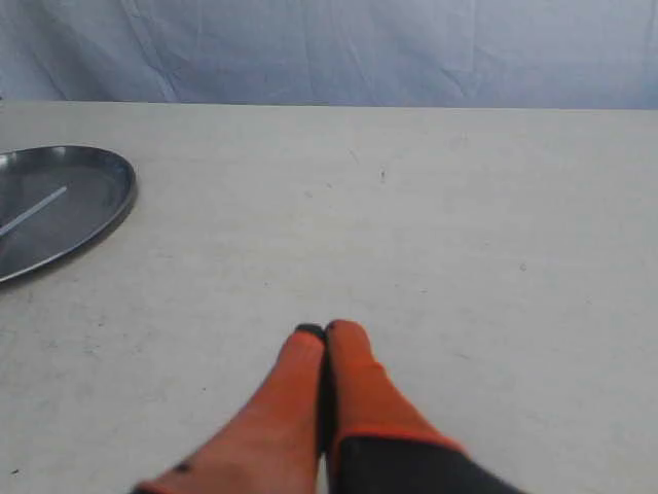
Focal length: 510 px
**Question:** Please report the distance between the lens and the plate at (98, 220). (Unit: centimetres)
**Answer:** 48.8

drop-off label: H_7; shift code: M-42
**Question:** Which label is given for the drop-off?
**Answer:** The drop-off label is H_7.

**Question:** Which sits further from the lens, pixel (200, 84) or pixel (370, 222)?
**Answer:** pixel (200, 84)

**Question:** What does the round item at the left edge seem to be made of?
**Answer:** It seems to be made of dark, shiny metal, though it could be plastic with a similar finish.

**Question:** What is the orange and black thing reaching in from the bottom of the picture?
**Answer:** It looks like the closed fingers of the gripper that the camera is mounted on.

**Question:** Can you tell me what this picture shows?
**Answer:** A pale, scuffed tabletop with a dark round tray holding a thin light-coloured stick at the left, orange and black gripper fingers at the bottom, and a bluish-grey sheet hanging behind.

